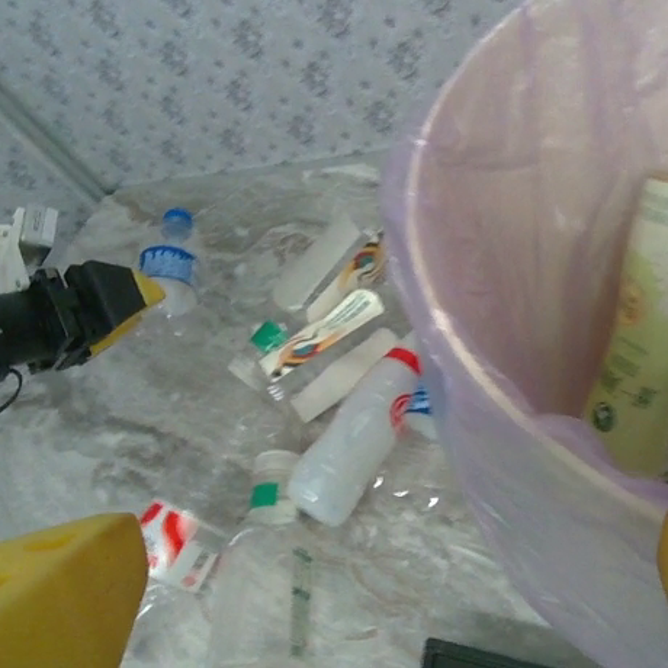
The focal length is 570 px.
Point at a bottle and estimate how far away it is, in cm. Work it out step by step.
Location: (331, 475)
Edge pixels: (308, 514), (411, 351)
Size in pixels = √((411 - 308)² + (514 - 351)²) = 193 px
Physical size ≈ 15.0 cm
Depth = focal length · physical size / size in pixels = 570 · 15.0 / 193 = 44.3 cm
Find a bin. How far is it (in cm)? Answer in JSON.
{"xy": [619, 76], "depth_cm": 25.3}
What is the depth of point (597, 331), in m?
0.338
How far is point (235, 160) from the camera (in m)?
0.828
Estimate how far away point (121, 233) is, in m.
0.832
